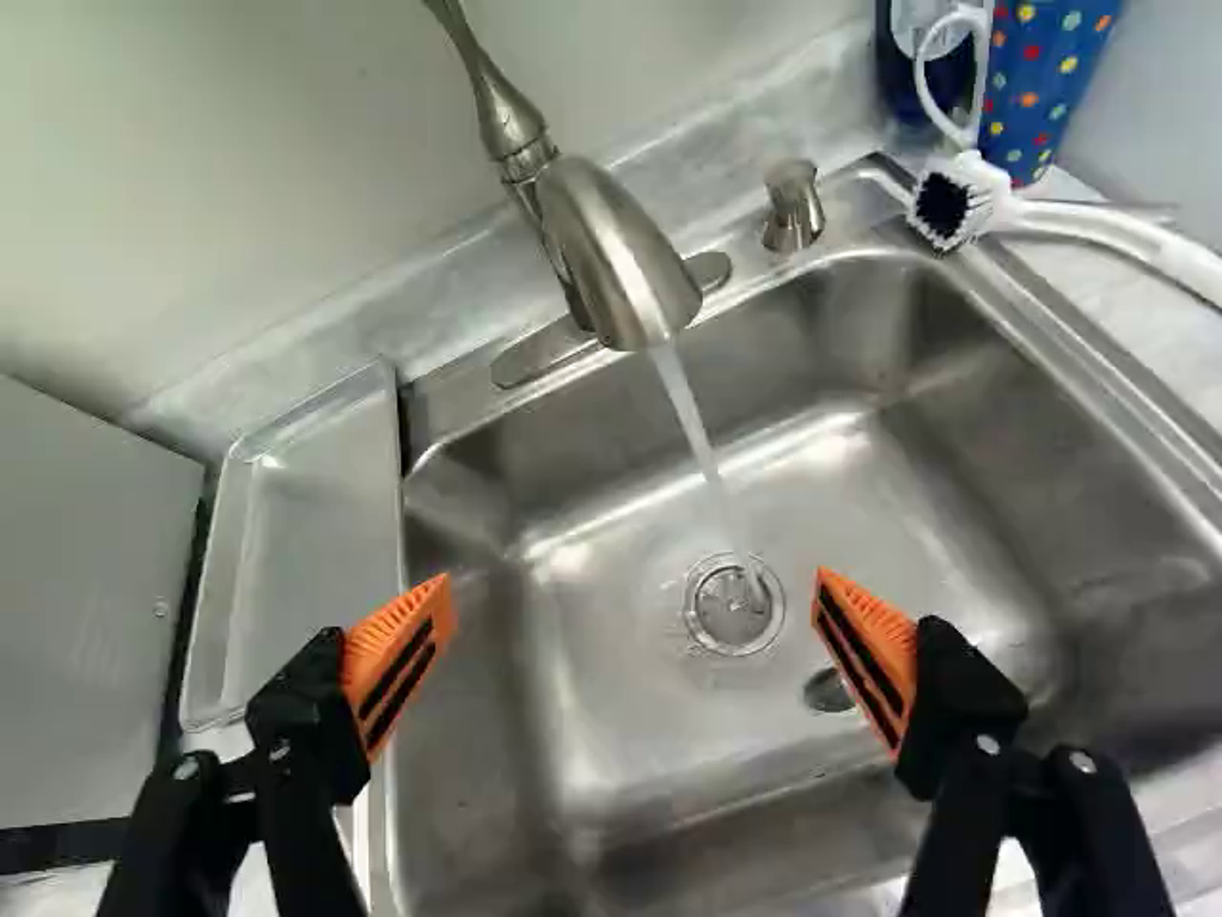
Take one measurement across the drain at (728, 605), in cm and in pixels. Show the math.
Actual size ≈ 10.9 cm
Edge pixels: (684, 605), (783, 605)
Size in pixels = 783 - 684 = 99 px
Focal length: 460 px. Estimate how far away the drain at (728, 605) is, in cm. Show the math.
Depth = focal length * actual size / size in pixels = 460 * 10.9 / 99 = 50.6 cm
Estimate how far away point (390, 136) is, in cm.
37.3
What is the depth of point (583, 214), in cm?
20.2
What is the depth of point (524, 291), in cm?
48.7
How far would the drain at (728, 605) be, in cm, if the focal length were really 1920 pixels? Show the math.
Depth = focal length * actual size / size in pixels = 1920 * 10.9 / 99 = 211.4 cm
